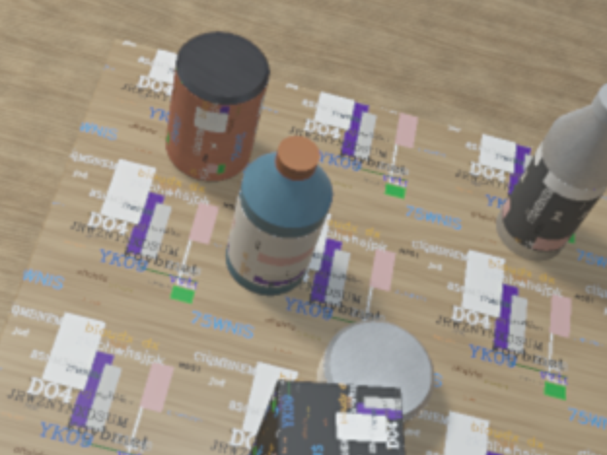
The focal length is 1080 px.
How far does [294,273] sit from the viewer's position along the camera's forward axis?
2.740 ft

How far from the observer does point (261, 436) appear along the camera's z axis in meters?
0.64

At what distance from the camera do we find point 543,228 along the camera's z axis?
2.897 ft

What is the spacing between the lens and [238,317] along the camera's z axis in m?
0.84

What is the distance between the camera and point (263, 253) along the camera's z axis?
0.81 m

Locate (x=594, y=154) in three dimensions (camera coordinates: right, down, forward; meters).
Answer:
(0.216, -0.054, 0.812)

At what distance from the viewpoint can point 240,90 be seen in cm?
82.1

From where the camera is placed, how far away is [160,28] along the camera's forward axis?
215.8 cm

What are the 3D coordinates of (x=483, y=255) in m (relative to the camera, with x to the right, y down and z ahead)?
(0.152, 0.024, 0.916)

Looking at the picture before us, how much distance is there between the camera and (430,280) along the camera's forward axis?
892mm

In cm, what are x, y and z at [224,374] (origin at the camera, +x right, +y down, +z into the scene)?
(-5.9, 11.1, 81.2)

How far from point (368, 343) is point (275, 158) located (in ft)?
0.52

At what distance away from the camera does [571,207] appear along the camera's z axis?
2.803ft
